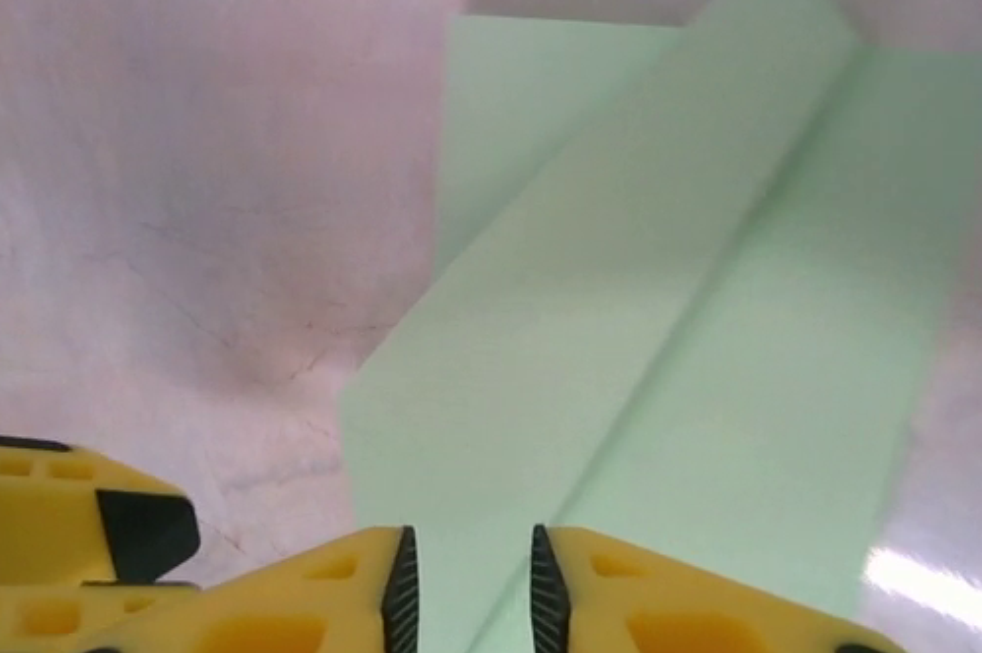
- Sideways move to line up with the thin pale mint-green paper sheet near (477, 417), please. Use centimetres.
- 0.2 centimetres right.
